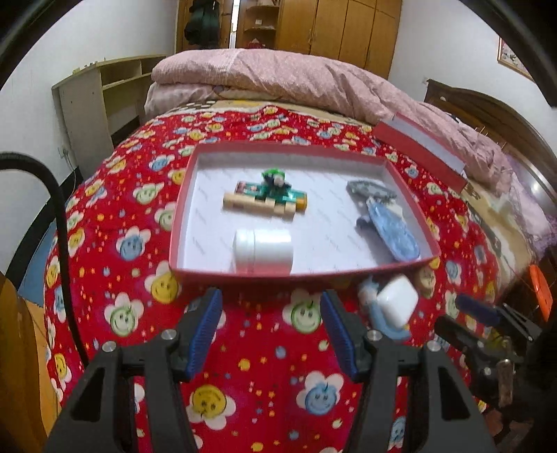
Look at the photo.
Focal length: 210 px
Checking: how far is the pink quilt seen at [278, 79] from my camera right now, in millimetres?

585 millimetres

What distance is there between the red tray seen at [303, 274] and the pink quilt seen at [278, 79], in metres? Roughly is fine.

0.71 metres

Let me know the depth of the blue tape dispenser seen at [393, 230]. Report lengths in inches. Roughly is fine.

8 inches

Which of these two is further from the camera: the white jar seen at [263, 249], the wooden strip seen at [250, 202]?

The wooden strip

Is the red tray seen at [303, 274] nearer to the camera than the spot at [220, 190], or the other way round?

The red tray seen at [303, 274]

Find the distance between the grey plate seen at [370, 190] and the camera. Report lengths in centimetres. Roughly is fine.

24 centimetres

